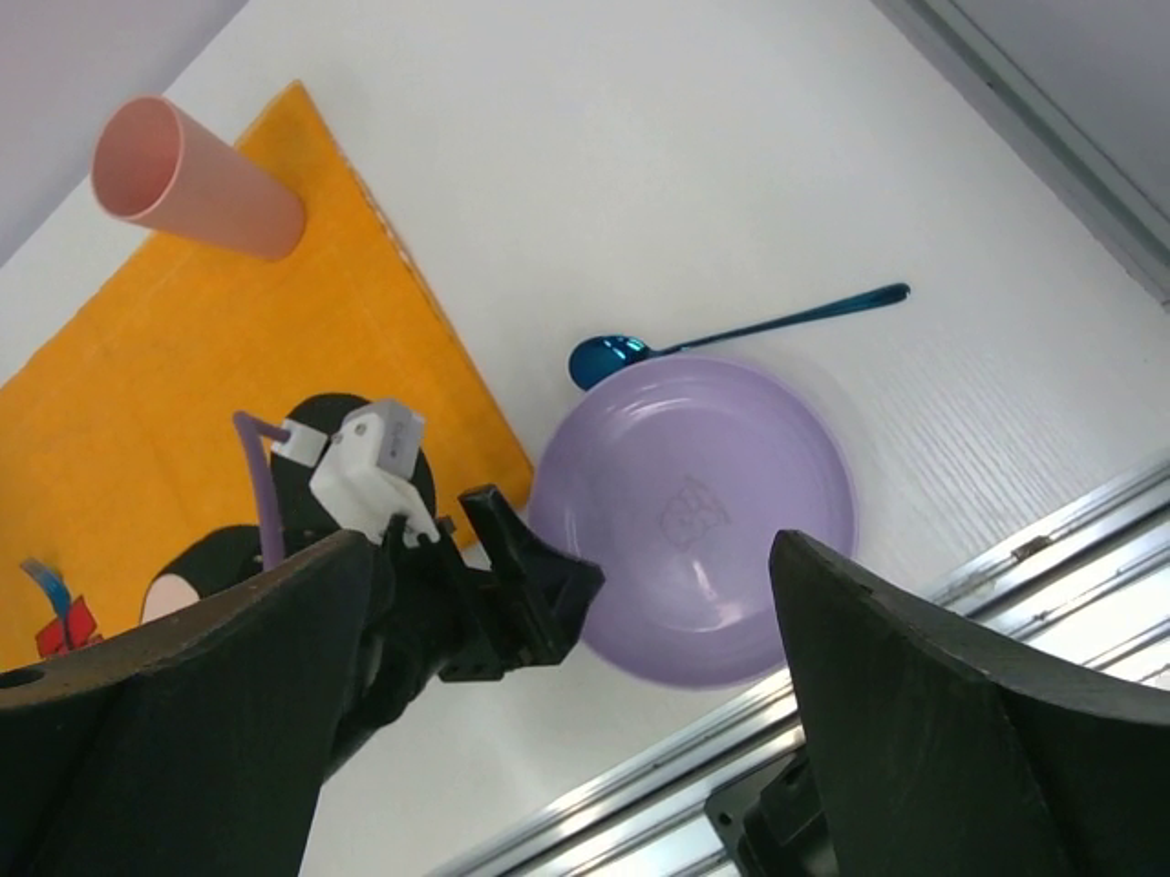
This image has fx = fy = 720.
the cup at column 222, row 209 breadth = 7.4 cm
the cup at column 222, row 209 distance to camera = 50.5 cm
